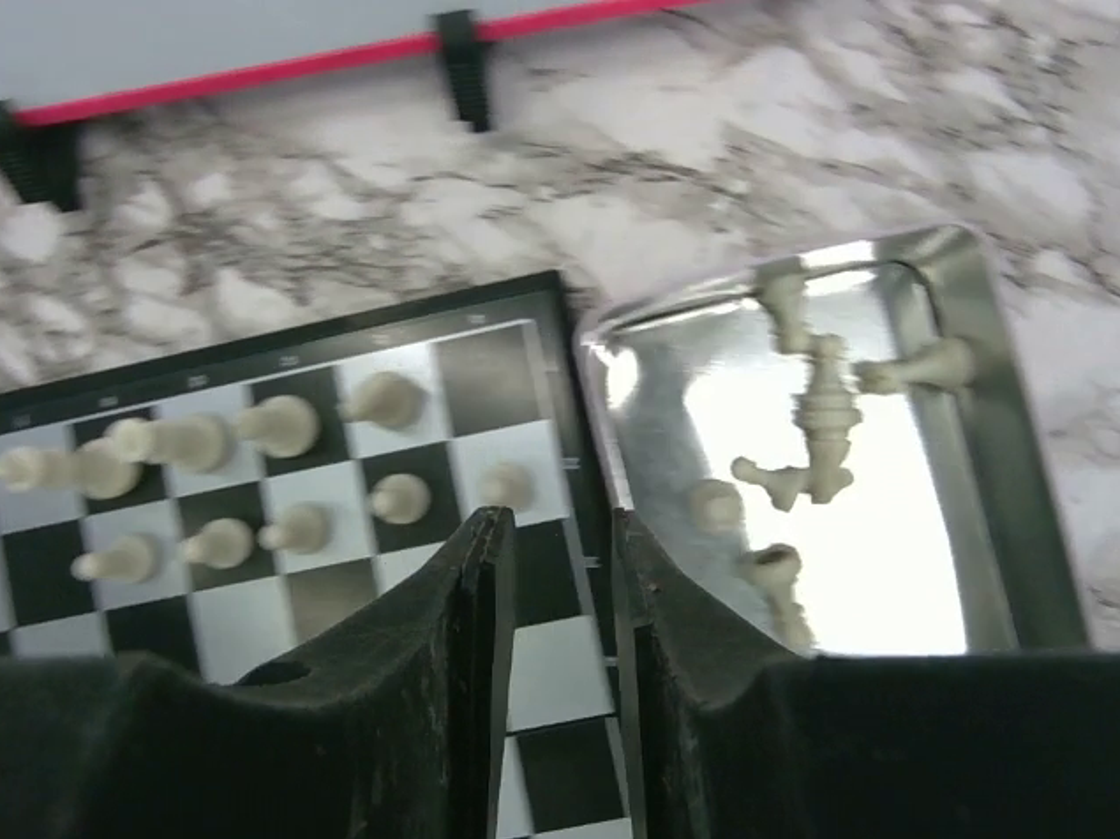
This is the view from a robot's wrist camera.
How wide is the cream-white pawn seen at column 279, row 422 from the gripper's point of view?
26 millimetres.
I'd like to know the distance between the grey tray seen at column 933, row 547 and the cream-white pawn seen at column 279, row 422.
213 millimetres.
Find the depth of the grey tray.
249 millimetres.
